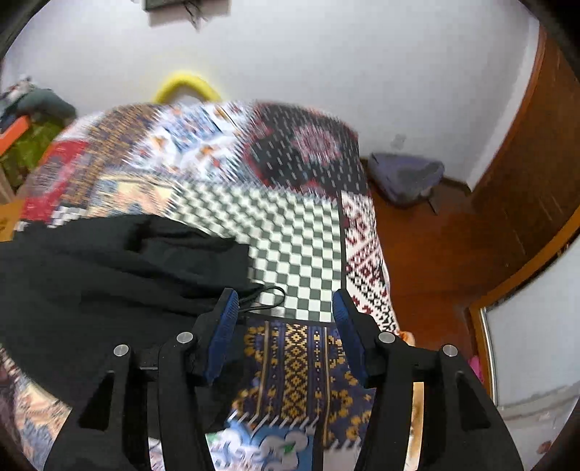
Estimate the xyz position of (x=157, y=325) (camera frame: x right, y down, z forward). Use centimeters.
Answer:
(-12.3, 8.3, 18.3)

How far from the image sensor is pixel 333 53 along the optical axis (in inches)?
31.26

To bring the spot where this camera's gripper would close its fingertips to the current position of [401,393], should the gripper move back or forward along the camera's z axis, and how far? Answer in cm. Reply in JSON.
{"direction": "back", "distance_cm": 8.1}

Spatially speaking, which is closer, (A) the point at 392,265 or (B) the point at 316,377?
(B) the point at 316,377

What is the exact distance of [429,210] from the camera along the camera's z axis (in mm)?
1189

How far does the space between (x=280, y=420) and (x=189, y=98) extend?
1.338 metres

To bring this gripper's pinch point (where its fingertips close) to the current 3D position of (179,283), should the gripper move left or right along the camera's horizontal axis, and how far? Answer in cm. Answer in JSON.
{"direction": "left", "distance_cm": 10.5}

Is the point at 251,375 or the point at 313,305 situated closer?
the point at 251,375

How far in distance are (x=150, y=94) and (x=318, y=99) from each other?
0.947 meters

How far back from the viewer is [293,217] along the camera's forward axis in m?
0.338

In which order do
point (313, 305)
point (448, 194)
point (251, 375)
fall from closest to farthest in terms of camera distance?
1. point (251, 375)
2. point (313, 305)
3. point (448, 194)

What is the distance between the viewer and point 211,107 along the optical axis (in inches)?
15.05

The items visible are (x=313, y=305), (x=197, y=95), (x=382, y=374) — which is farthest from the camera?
(x=197, y=95)

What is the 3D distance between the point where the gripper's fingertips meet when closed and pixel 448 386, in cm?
10.0

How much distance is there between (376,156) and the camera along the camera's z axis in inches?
43.71

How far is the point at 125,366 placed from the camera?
5.4 centimetres

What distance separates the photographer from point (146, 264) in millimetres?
198

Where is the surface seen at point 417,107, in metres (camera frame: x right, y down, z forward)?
(0.798, -0.786, 0.980)

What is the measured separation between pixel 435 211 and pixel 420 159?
0.356 m

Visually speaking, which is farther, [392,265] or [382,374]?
[392,265]

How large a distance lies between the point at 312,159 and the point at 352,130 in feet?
0.629

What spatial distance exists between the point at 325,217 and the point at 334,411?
0.897 feet

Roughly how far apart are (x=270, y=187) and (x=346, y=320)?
29.5cm

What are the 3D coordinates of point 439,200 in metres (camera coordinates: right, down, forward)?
(1.103, -0.278, 1.276)

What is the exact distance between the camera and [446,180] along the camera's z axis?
1.390 m

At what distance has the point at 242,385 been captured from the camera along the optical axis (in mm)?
187

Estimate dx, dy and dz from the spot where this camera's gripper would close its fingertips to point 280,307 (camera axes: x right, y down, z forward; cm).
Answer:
(-0.4, 4.6, 13.5)
